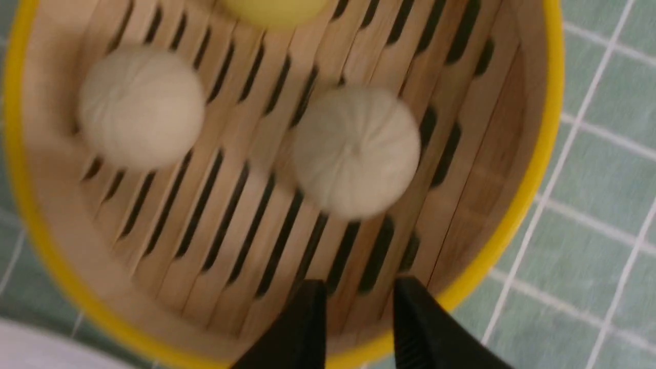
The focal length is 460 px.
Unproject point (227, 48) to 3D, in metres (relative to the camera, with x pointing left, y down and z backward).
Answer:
(0.055, -0.072, -0.231)

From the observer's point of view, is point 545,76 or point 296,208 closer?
point 545,76

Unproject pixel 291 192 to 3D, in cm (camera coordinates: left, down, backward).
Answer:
(2.2, 0.0, -21.7)

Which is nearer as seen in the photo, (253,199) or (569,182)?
(253,199)

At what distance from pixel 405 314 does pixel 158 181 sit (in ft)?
0.542

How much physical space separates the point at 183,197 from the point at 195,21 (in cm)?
8.9

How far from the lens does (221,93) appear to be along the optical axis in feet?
0.755

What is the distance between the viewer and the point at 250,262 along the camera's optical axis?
21.7 centimetres

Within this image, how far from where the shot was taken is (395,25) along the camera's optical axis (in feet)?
0.714

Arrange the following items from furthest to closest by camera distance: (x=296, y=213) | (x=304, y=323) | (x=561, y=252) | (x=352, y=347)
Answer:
(x=561, y=252)
(x=296, y=213)
(x=352, y=347)
(x=304, y=323)

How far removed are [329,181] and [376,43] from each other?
2.82 inches

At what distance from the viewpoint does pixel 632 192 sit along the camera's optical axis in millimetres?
237

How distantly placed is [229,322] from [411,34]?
0.156m

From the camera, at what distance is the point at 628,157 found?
0.784 feet

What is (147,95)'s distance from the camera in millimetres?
184

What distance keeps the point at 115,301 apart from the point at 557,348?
0.688ft

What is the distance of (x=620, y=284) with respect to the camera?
0.235m

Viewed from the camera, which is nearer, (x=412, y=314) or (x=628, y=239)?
(x=412, y=314)

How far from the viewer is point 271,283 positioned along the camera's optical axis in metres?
0.214

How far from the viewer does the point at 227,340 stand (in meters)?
0.203

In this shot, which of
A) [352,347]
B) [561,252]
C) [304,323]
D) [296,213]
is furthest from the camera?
[561,252]

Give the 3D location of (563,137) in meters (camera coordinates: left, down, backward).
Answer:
(-0.117, -0.029, -0.243)

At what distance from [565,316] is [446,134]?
0.377ft
